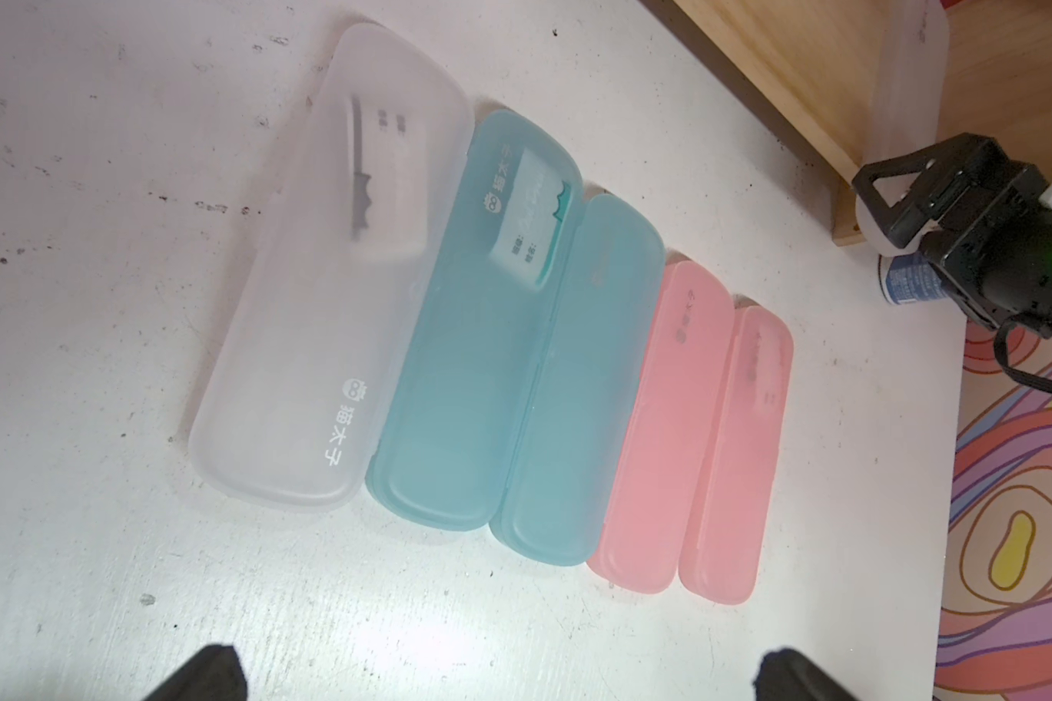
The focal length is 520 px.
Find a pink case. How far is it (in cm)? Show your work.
Position in the image: (656, 482)
Edges: (626, 588), (709, 273)
Span in pixels = √((709 − 626)² + (588 − 273)²) = 326 px
True span ≈ 22.2 cm
Depth = focal length × true span ÷ span in pixels = 520 × 22.2 ÷ 326 = 35.4 cm
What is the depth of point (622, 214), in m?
0.34
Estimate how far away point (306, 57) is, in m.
0.25
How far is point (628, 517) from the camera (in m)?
0.34
